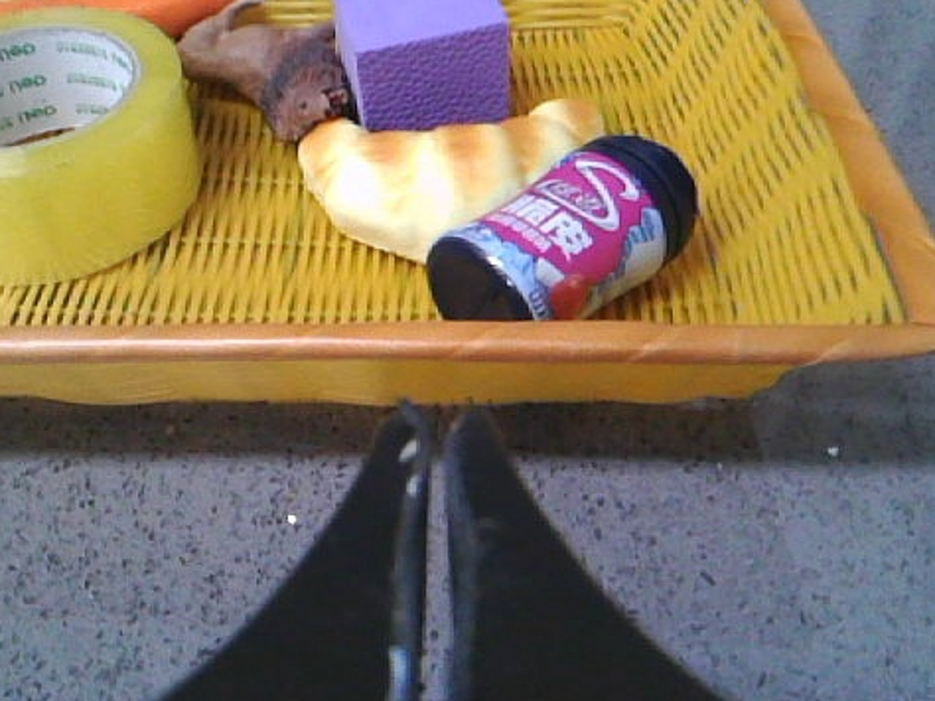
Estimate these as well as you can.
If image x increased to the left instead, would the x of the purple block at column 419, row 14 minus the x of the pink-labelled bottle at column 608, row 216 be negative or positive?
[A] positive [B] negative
[A]
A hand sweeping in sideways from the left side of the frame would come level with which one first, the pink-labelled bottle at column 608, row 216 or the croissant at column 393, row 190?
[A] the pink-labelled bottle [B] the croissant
[B]
